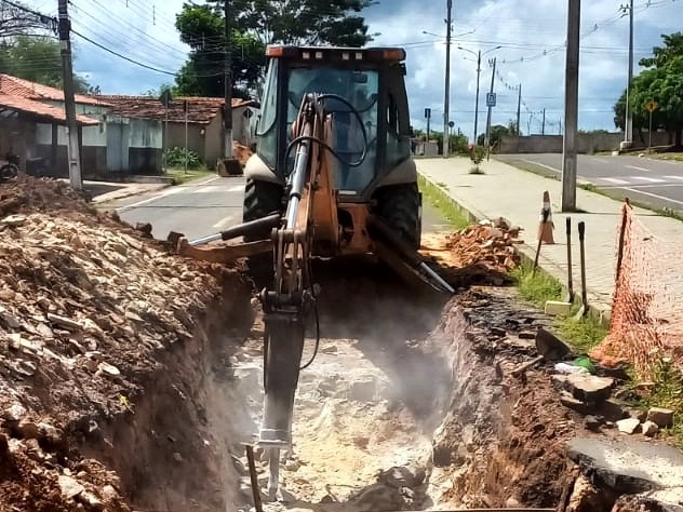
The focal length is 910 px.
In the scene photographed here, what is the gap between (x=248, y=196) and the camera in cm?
1033

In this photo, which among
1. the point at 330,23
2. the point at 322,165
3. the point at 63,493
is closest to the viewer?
the point at 63,493

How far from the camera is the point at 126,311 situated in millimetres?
7160

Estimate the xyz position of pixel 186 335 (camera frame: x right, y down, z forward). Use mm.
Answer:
(-1305, 669, 7698)

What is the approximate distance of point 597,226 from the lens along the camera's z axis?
1507 cm

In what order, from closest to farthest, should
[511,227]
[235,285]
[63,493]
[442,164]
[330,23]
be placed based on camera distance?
1. [63,493]
2. [235,285]
3. [511,227]
4. [442,164]
5. [330,23]

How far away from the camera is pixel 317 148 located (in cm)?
728

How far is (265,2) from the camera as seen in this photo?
60.3 m

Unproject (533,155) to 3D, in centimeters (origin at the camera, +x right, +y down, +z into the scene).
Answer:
(1093, -576, 5201)

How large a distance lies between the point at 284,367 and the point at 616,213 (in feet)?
42.4

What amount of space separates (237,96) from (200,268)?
54.4 m

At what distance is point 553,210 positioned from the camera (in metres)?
18.4

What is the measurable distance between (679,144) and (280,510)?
170 feet

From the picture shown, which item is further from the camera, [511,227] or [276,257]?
[511,227]

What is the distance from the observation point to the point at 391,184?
1003cm

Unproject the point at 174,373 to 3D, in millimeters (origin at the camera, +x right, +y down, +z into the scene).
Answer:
(-1253, 880, 6865)

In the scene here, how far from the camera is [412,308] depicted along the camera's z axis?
10.2 m

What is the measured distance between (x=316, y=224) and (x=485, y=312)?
1826mm

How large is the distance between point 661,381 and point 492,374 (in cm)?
152

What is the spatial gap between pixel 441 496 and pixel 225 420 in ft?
6.64

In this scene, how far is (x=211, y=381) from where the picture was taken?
7994 millimetres

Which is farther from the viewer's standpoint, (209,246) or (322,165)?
(209,246)

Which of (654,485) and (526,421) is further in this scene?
(526,421)
